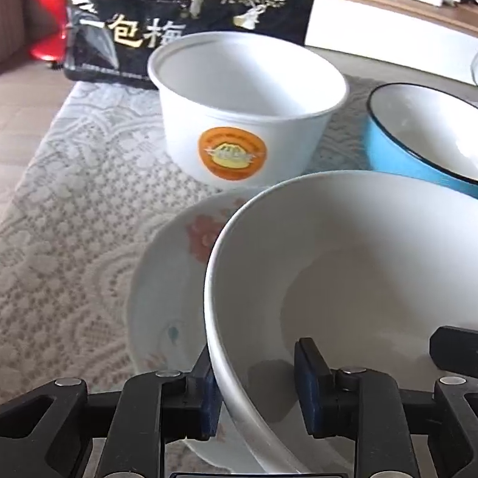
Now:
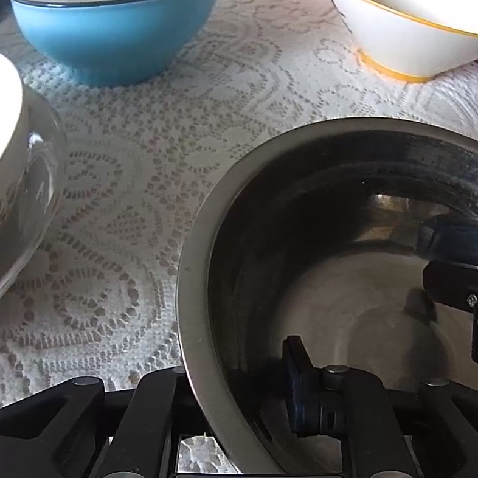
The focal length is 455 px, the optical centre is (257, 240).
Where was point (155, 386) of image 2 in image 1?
on the gripper
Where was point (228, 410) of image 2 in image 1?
on the gripper
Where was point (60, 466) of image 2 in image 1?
on the gripper
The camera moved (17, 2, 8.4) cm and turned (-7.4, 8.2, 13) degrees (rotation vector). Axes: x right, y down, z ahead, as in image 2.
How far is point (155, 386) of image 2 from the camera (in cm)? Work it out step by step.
Match in image 1: it moves with the camera, so can't triangulate
Depth: about 9.4 cm
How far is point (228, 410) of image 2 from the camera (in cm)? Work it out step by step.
Match in image 1: it moves with the camera, so can't triangulate
Depth: about 9.8 cm
